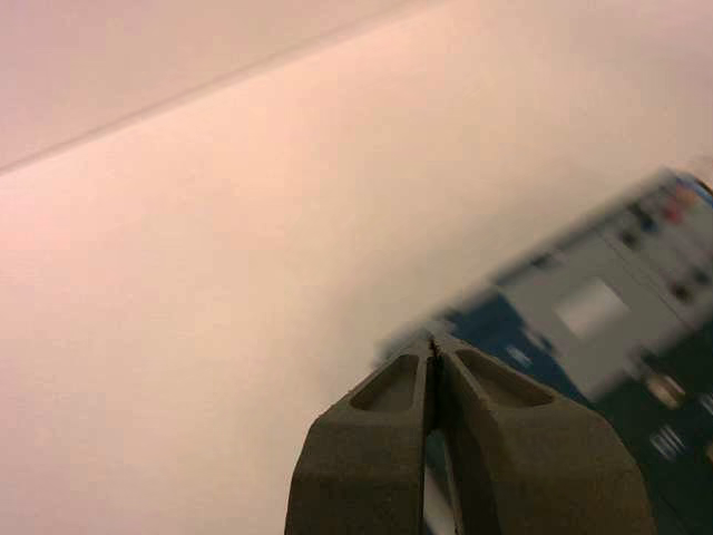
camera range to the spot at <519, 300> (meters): 0.351
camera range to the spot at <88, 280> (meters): 0.490
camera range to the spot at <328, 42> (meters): 0.621
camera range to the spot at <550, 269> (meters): 0.360
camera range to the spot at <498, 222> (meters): 0.480
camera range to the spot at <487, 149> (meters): 0.524
